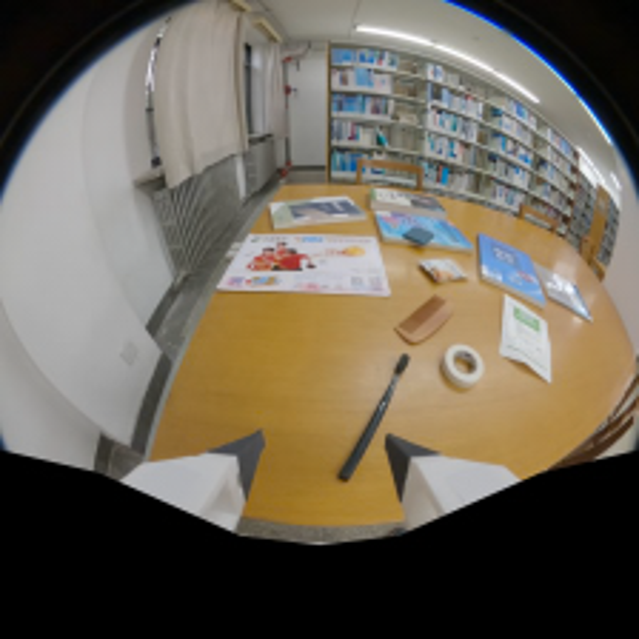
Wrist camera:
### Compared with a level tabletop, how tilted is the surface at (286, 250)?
About 1°.

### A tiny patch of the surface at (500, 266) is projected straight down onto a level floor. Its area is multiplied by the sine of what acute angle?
About 89°.

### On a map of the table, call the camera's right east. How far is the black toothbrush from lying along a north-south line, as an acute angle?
About 31°.

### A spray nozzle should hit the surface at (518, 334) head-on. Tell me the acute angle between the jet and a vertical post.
About 3°.

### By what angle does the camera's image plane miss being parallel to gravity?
About 46°.

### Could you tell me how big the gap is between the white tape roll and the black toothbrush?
About 5.0 cm.

